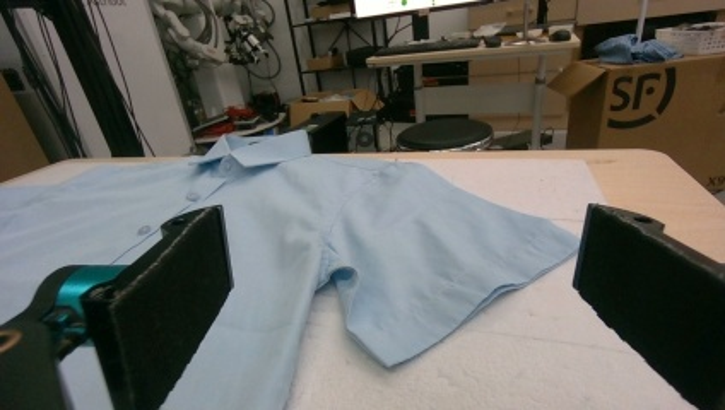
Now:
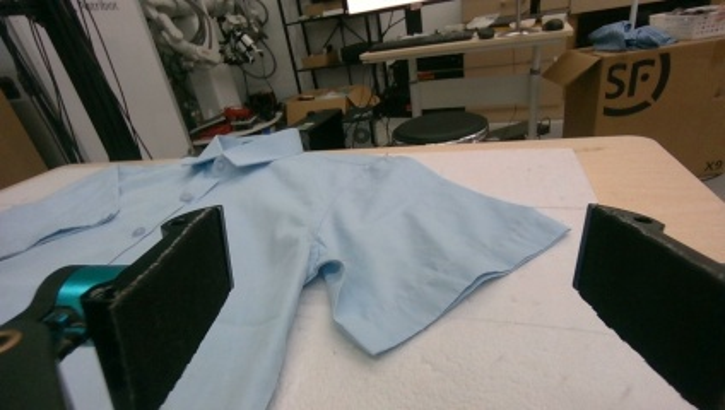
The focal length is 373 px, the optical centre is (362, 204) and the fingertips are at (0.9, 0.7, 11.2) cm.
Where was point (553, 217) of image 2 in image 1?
[568, 229]
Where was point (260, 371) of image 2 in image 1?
[272, 380]
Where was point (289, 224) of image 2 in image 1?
[300, 228]
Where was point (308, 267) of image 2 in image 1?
[320, 273]
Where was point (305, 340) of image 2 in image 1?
[317, 349]
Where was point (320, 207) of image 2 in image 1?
[330, 211]
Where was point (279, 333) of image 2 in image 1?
[291, 341]
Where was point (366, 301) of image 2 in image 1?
[380, 310]
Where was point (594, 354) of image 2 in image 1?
[617, 374]
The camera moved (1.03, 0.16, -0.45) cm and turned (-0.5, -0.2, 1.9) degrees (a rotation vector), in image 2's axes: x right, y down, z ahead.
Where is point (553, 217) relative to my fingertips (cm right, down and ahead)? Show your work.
Same point in image 1: (568, 229)
Lens distortion: small
Without the rotation = (568, 229) rotated by (0.5, 0.2, -1.9) degrees = (570, 219)
Disparity in x = 570 - 553 = 17 px
Pixels from centre = 570 - 362 = 208 px
Depth = (focal length * move right - pixels from centre * move ahead) / disparity = (373 * 1.03 - 208 * (-0.45)) / 17 = (384.19 - (-93.6)) / 17 = 477.79 / 17 = 28.1 cm
Right of the camera = (x - centre x) * depth / focal length = (553 - 362) * 28.1 / 373 = 14.4 cm
Down from the camera = (y - centre y) * depth / focal length = (217 - 204) * 28.1 / 373 = 1.0 cm
Offset = (right, down, depth) - fingertips = (14.4, 1.0, 28.1) - (0.9, 0.7, 11.2) = (13.5, 0.3, 16.9) cm
Between the fingers? no
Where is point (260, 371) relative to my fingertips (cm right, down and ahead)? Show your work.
Same point in image 1: (272, 380)
Lens distortion: small
Without the rotation = (272, 380) rotated by (0.5, 0.2, -1.9) degrees = (280, 379)
Disparity in x = 280 - 260 = 20 px
Pixels from centre = 280 - 362 = -82 px
Depth = (focal length * move right - pixels from centre * move ahead) / disparity = (373 * 1.03 - (-82) * (-0.45)) / 20 = (384.19 - 36.9) / 20 = 347.29 / 20 = 17.4 cm
Right of the camera = (x - centre x) * depth / focal length = (260 - 362) * 17.4 / 373 = -4.8 cm
Down from the camera = (y - centre y) * depth / focal length = (371 - 204) * 17.4 / 373 = 7.8 cm
Offset = (right, down, depth) - fingertips = (-4.8, 7.8, 17.4) - (0.9, 0.7, 11.2) = (-5.7, 7.1, 6.2) cm
Between the fingers? no
